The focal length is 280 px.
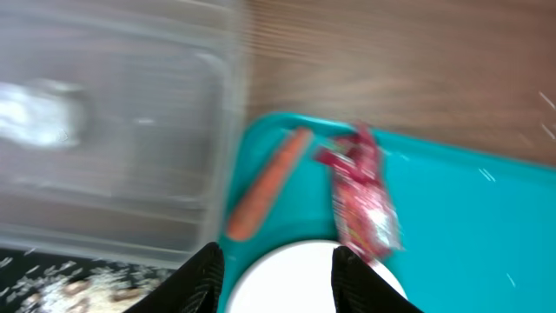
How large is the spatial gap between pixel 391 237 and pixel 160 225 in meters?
0.235

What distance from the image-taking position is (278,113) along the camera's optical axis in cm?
27.2

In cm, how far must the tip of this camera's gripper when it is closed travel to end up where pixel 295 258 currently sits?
19.9

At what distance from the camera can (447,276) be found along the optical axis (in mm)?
302

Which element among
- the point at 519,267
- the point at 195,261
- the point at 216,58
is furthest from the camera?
the point at 519,267

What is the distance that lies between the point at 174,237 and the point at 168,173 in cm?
6.7

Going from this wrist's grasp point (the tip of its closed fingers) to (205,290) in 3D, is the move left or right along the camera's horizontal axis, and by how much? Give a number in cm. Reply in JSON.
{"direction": "left", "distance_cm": 1.9}

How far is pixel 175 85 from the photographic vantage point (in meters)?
0.280

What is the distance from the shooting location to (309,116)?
0.287m

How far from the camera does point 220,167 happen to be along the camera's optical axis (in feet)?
0.936

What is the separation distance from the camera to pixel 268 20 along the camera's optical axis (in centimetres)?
28.0

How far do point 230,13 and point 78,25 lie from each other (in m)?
0.147

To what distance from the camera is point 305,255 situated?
0.281 metres

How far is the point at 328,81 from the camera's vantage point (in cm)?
28.6

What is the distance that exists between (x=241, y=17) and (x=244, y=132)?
0.114m

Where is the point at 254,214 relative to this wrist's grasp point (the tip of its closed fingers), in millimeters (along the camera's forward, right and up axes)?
(171, -21, -20)

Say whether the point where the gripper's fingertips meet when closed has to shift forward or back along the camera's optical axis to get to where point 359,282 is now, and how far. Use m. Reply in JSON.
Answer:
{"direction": "back", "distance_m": 0.027}

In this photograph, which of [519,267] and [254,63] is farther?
[519,267]

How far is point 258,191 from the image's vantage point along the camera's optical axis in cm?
26.7

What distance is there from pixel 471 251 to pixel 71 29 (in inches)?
18.38

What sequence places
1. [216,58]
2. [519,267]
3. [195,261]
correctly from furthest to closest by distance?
[519,267] > [216,58] > [195,261]

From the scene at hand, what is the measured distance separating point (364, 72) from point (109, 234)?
1.018 ft

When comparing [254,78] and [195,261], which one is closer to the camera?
[195,261]

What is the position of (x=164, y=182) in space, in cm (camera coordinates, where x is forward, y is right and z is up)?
(28.8, -11.7, -2.5)

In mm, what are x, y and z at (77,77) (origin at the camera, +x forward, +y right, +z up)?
(275, -198, 78)

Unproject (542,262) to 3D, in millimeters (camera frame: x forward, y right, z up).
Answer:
(303, 286, -114)

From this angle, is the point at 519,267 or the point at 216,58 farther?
the point at 519,267
